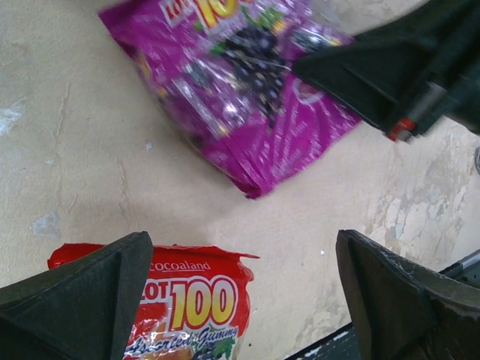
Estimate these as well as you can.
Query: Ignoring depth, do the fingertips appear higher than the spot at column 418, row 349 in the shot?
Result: yes
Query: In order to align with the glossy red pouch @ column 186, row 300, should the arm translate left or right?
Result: left
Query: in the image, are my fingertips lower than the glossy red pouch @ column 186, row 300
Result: no
